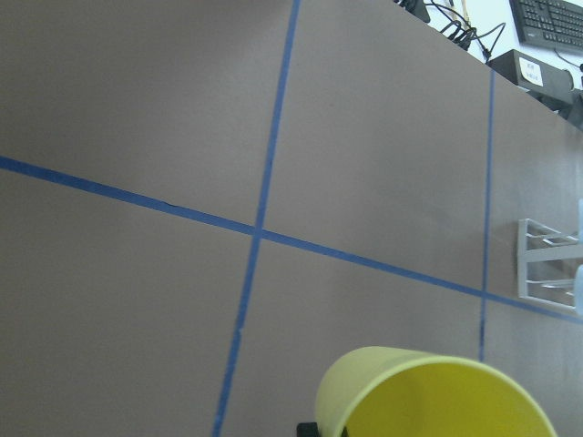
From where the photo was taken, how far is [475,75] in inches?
28.87

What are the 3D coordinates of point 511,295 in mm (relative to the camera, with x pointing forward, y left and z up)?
(688, -357, -121)

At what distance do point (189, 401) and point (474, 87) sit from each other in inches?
25.94

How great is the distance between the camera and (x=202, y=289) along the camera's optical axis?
0.456 meters

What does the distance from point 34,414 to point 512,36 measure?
5.123 feet

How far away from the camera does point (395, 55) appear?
661 mm

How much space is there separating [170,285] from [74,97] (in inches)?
7.78

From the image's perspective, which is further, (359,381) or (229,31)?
(229,31)

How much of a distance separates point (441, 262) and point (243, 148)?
344 mm

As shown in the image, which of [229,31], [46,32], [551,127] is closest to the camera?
[46,32]

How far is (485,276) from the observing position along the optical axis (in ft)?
2.213

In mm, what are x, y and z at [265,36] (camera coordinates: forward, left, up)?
(546, 34, 238)

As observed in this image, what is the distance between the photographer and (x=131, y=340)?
0.399 meters

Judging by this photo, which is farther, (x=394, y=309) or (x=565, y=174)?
(x=565, y=174)

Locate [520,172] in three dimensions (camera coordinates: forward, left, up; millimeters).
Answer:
(751, -406, 86)

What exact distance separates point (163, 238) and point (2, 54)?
0.678 feet

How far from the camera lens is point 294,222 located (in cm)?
52.3

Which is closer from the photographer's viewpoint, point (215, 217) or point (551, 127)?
point (215, 217)

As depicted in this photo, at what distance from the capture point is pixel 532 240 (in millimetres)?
723

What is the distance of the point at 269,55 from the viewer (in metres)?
0.551

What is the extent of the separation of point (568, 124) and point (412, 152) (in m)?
0.433

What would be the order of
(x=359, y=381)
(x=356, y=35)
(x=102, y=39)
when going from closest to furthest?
(x=359, y=381) < (x=102, y=39) < (x=356, y=35)

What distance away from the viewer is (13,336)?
13.32 inches
